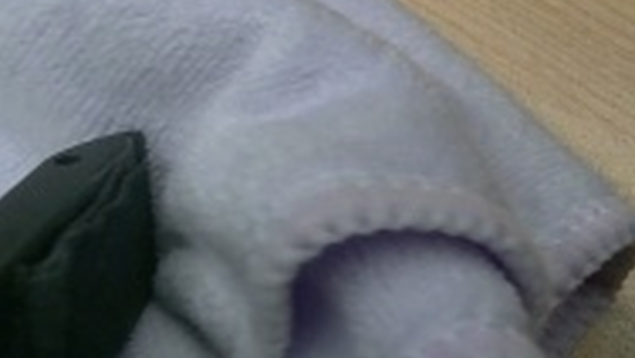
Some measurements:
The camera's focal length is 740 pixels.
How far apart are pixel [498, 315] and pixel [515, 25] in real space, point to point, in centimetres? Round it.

6 cm

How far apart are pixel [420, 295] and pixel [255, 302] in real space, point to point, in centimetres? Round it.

2 cm

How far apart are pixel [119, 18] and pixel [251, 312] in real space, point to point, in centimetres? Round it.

4 cm

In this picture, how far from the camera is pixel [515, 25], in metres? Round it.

0.12 m

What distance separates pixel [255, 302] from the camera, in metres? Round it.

0.09 m

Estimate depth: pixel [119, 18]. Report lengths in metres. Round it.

0.10 m

